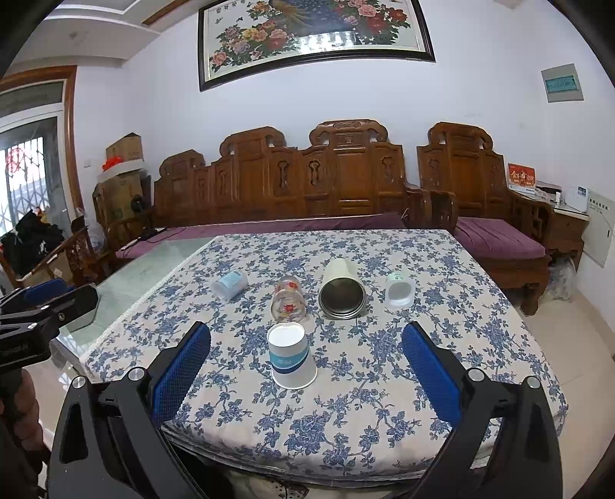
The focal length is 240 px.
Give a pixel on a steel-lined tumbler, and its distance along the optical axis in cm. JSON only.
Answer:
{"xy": [341, 289], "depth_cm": 45.5}

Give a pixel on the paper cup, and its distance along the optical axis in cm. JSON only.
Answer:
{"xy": [291, 354], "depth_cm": 29.0}

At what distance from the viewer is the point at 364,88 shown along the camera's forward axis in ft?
4.110

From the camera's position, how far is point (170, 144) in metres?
1.697

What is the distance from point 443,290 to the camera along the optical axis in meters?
0.483

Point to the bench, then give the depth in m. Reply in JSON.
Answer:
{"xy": [499, 240], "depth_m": 0.873}

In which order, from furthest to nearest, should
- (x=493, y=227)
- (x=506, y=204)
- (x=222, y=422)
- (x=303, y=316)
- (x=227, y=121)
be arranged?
(x=227, y=121), (x=506, y=204), (x=493, y=227), (x=303, y=316), (x=222, y=422)

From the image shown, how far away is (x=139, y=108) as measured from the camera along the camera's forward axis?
1591 mm

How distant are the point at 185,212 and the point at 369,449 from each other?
2.035 metres

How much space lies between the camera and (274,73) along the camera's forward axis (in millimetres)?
1315

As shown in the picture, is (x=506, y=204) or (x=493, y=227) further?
(x=506, y=204)

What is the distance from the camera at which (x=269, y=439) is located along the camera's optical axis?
9.25 inches

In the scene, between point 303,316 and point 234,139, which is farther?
point 234,139

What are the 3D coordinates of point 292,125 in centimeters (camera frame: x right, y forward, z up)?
(-9.3, 146.3, 93.0)

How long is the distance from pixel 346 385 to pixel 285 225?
1208 millimetres

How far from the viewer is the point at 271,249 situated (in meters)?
0.813

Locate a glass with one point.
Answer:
(288, 299)

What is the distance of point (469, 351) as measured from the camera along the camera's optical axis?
1.024ft

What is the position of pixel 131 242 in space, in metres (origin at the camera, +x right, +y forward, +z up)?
(-1.413, 1.536, 0.135)

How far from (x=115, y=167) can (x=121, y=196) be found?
269mm

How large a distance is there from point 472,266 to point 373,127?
1.174 metres
